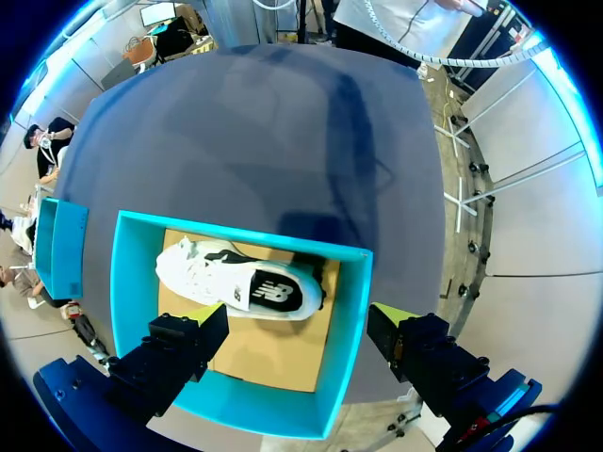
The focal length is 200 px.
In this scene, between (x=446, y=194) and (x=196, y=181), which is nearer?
(x=196, y=181)

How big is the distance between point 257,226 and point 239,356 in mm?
256

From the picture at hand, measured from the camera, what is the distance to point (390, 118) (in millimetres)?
395

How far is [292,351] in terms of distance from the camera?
0.320 m

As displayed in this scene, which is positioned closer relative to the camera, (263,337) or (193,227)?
(193,227)

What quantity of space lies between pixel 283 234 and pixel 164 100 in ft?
1.875

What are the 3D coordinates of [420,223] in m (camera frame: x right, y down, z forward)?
(0.251, -0.014, 0.358)

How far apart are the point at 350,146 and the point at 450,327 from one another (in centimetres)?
150.6

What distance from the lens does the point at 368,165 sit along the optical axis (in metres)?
0.375

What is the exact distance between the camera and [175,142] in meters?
0.385

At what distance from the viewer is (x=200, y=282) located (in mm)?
256

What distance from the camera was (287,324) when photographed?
328 millimetres

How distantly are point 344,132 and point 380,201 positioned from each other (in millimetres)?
169

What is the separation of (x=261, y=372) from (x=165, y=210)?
0.390m

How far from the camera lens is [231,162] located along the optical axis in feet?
1.230

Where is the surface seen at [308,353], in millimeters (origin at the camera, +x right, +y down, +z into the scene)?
(17, 228, 320)

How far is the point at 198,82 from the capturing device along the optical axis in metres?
0.417

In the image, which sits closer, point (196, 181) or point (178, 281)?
point (178, 281)

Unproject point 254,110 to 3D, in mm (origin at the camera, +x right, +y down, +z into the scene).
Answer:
(-104, -279, 394)

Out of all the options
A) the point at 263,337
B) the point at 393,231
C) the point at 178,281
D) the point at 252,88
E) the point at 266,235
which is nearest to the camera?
the point at 266,235

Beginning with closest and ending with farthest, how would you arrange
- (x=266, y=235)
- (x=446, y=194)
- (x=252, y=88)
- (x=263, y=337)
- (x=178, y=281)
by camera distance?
(x=266, y=235) → (x=178, y=281) → (x=263, y=337) → (x=252, y=88) → (x=446, y=194)

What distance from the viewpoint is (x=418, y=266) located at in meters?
0.346

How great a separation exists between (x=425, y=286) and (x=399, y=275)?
72 mm
